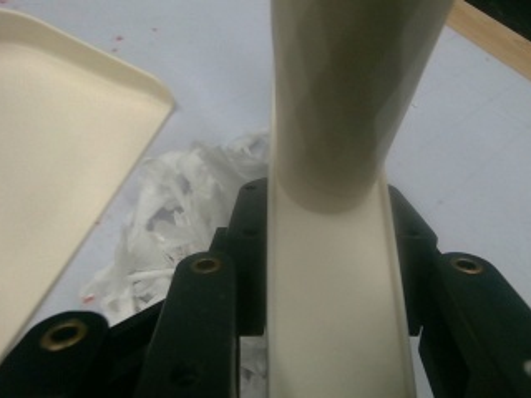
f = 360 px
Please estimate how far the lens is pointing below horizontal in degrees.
around 56°
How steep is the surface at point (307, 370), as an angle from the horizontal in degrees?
around 9°
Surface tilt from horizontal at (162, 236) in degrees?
around 1°
